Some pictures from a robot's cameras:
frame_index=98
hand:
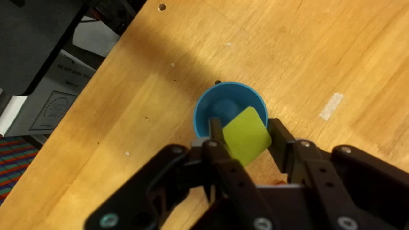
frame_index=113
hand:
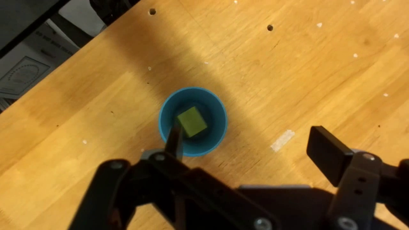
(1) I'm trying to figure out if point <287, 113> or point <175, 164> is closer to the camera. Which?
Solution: Point <175, 164>.
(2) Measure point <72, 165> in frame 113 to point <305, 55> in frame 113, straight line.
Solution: Approx. 37.1 centimetres.
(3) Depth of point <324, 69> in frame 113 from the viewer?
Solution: Approx. 35.0 centimetres.
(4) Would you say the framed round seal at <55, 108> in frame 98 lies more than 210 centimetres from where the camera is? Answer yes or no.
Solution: No.
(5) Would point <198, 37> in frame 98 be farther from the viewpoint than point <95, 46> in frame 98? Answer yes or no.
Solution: No.
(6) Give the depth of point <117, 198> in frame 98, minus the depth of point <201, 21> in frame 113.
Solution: -25.9 centimetres.
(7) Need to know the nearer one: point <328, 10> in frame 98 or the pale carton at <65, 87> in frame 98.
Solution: Point <328, 10> in frame 98.
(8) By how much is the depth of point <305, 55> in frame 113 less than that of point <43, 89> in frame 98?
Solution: 44.8 centimetres.
